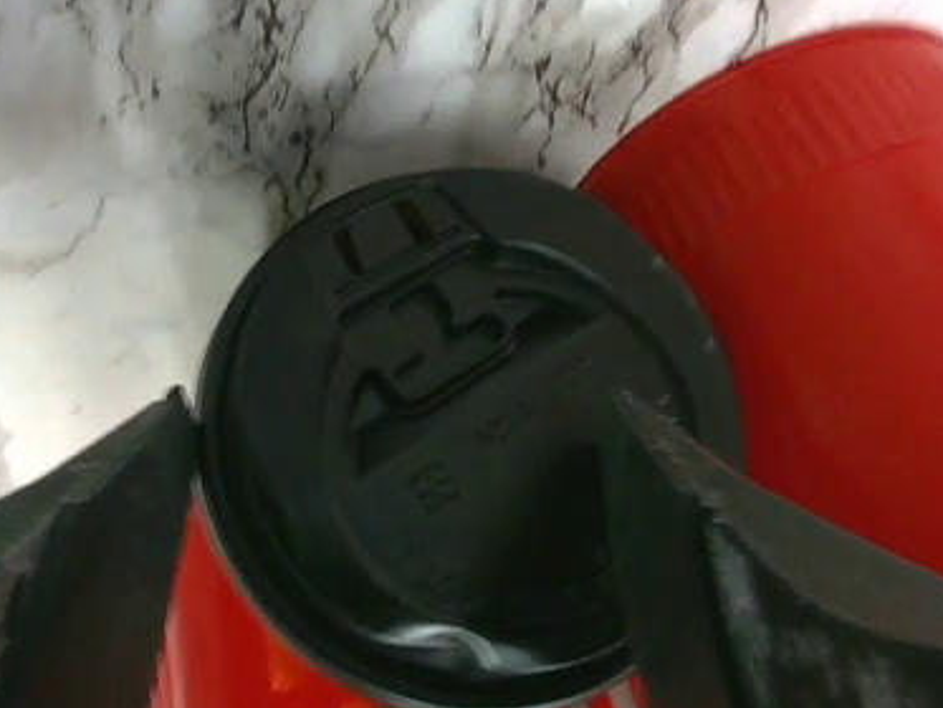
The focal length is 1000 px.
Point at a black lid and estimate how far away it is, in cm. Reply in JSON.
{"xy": [415, 362], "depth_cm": 15.1}
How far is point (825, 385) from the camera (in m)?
0.16
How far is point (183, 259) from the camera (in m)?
0.19
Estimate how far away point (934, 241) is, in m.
0.17
